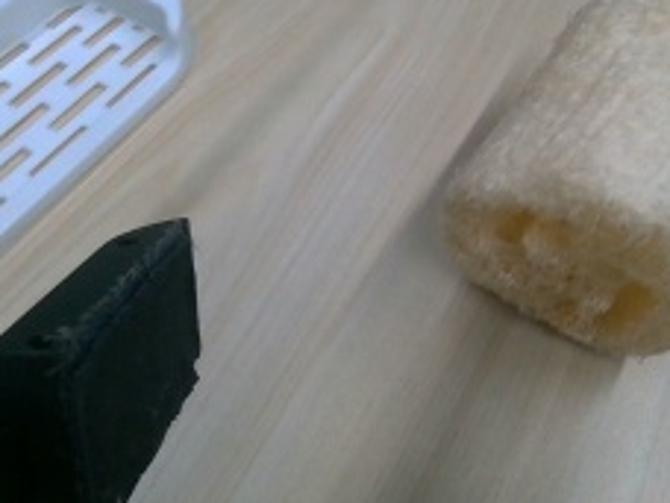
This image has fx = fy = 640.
**Question:** i need the depth for the loofah sponge @ (621, 166)
**Answer:** 0.117 m

**Question:** Give me the range from the camera to the spot at pixel (236, 301).
**Answer:** 0.175 m

**Question:** Find the distance between the spot at pixel (298, 45) and the camera.
**Answer:** 0.221 m

**Question:** Please tell me the depth of the spot at pixel (600, 380) as seen from the camera.
**Answer:** 0.159 m

**Question:** Which is more close to camera, the spot at pixel (289, 416) or the spot at pixel (154, 60)?
**Answer:** The spot at pixel (289, 416)

